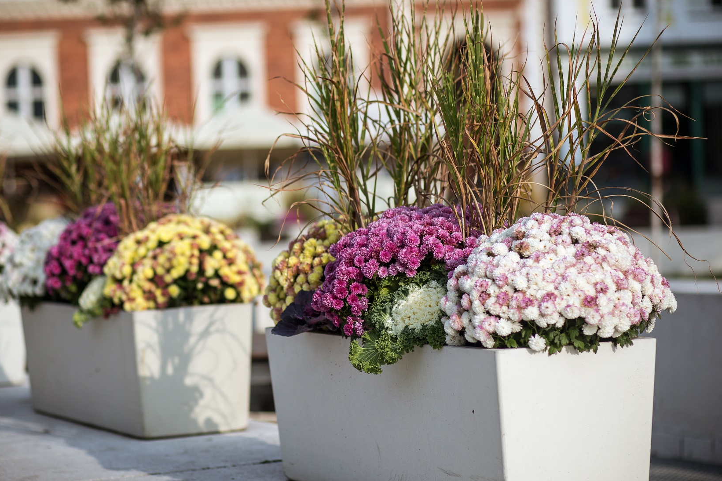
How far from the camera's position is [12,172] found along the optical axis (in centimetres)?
1761

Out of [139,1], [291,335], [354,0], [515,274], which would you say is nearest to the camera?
[515,274]

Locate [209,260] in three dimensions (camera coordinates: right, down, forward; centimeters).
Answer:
(-69, 9, 420)

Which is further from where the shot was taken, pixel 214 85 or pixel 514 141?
pixel 214 85

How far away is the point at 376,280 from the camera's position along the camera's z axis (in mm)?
3047

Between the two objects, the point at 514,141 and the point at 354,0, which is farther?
the point at 354,0

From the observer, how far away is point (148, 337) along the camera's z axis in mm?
4141

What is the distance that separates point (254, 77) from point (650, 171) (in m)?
10.2

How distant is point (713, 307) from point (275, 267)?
88.9 inches

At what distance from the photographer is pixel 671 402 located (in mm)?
4763

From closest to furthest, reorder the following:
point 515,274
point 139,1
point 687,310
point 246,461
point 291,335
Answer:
point 515,274
point 291,335
point 246,461
point 687,310
point 139,1

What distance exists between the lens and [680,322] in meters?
4.69

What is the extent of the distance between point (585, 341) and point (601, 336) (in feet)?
0.16

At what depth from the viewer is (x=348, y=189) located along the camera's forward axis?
11.4 feet

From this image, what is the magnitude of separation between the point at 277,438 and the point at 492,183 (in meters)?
1.85

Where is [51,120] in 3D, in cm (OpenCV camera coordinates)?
(-807, -313, 2412)

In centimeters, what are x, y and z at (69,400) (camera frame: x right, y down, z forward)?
(-149, 82, 471)

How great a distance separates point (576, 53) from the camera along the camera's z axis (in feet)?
9.91

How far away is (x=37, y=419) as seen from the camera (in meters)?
4.78

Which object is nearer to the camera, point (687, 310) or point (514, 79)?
point (514, 79)

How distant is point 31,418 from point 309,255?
2.23 metres

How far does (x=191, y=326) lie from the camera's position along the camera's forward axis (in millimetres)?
4197

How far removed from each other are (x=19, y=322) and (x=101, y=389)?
5.62 feet
